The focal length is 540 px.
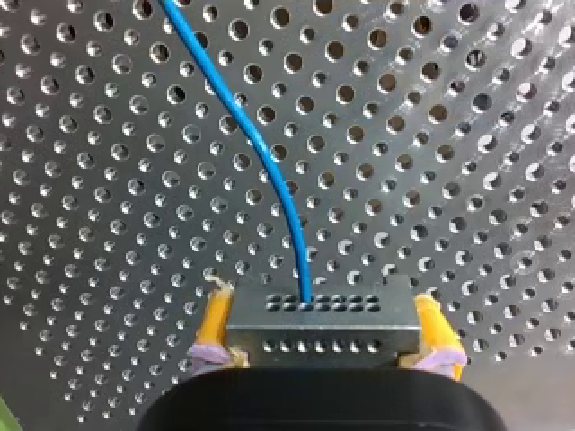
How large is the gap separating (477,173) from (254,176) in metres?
0.112

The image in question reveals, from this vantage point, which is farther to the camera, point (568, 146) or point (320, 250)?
point (320, 250)

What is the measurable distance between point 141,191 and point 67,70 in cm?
6.8

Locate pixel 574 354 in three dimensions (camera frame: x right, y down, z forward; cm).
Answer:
(16.4, 8.0, 30.1)

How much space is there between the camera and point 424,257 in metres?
0.288

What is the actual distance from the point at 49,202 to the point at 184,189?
0.077 meters

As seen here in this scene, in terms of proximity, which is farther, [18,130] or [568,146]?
[18,130]

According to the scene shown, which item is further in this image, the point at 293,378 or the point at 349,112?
the point at 349,112

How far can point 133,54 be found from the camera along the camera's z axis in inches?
10.36

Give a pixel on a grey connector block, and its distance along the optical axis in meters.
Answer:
(320,338), 0.116 meters

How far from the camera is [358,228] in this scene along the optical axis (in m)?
0.290

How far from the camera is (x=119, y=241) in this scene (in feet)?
1.017

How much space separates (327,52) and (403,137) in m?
0.054

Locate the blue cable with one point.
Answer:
(266, 157)

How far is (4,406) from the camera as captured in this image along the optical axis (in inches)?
15.11

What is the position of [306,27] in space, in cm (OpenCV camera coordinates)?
(0.9, -8.5, 24.7)

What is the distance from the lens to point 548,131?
0.250 metres

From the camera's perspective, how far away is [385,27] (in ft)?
0.793

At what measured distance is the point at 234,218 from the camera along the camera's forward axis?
0.294 meters
